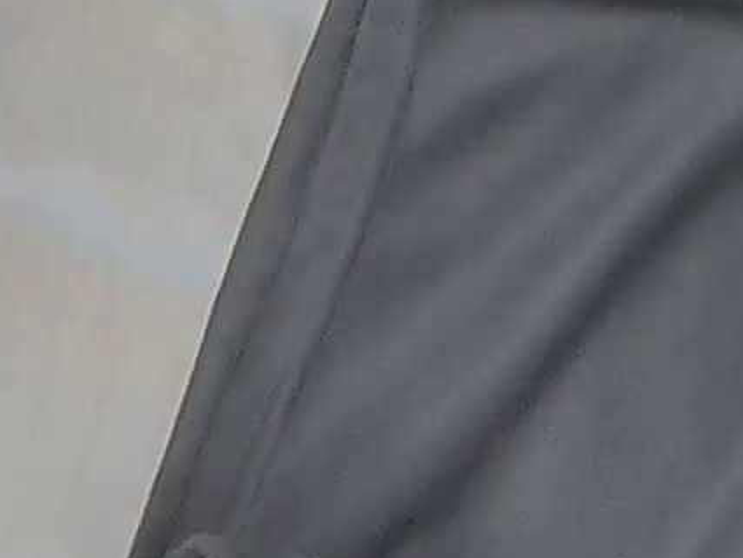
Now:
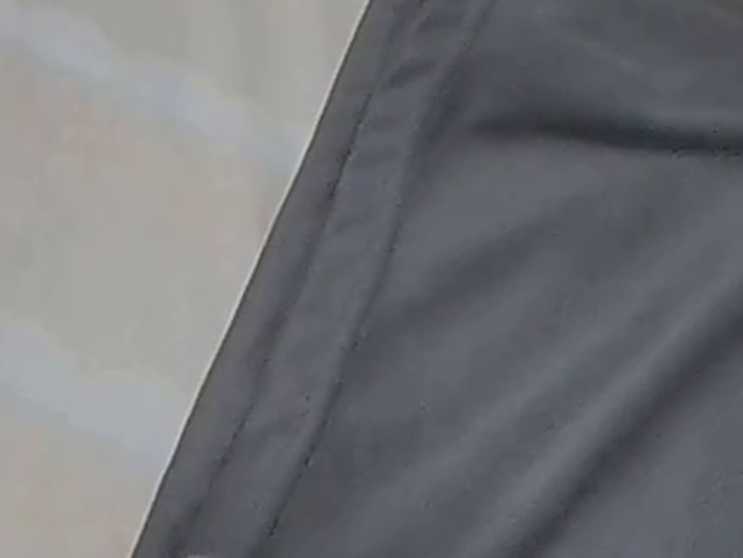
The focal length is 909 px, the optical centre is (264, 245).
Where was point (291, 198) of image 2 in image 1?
[312, 55]
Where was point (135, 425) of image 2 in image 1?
[185, 254]
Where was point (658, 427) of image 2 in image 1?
[664, 247]
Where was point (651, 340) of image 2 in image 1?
[651, 171]
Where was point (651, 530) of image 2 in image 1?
[665, 338]
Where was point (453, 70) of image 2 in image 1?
out of view
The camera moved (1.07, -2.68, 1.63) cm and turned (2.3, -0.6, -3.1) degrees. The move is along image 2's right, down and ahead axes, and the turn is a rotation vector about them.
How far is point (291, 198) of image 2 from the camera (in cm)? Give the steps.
In image 1: (312, 55)
Lens distortion: small
With the camera's turn undone = (312, 55) rotated by (-2.3, 0.6, 3.1) degrees = (330, 96)
Disparity in y = 96 − 198 = -102 px
Pixels from centre = 96 − 245 = -149 px
Depth = (focal length × move down − pixels from centre × move ahead) ÷ disparity = (909 × (-2.68) − (-149) × 1.63) ÷ (-102) = (-2436.12 − (-242.87)) ÷ (-102) = -2193.25 ÷ (-102) = 21.5 cm
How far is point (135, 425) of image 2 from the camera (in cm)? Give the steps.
In image 1: (185, 254)
Lens distortion: small
With the camera's turn undone = (185, 254) rotated by (-2.3, 0.6, 3.1) degrees = (193, 286)
Disparity in y = 286 − 425 = -139 px
Pixels from centre = 286 − 245 = 41 px
Depth = (focal length × move down − pixels from centre × move ahead) ÷ disparity = (909 × (-2.68) − 41 × 1.63) ÷ (-139) = (-2436.12 − 66.83) ÷ (-139) = -2502.95 ÷ (-139) = 18.0 cm
